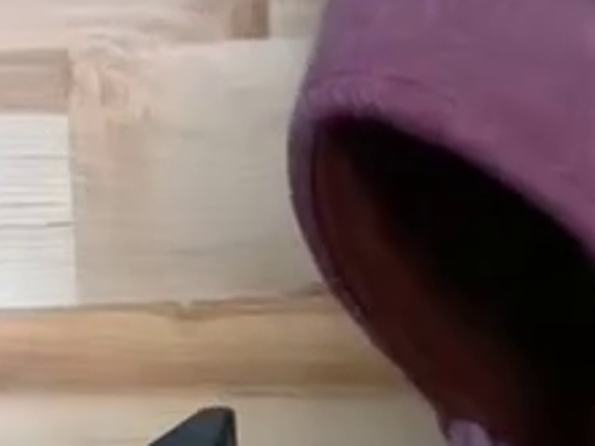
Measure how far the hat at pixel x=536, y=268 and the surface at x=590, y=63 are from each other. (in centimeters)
3.2
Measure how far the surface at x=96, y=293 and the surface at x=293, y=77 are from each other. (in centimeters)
5.0
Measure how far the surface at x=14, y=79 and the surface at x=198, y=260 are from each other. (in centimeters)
4.4
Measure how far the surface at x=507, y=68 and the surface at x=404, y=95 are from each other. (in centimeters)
1.3
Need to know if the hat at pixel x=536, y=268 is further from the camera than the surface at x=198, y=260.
Nope
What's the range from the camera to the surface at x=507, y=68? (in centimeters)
9.1
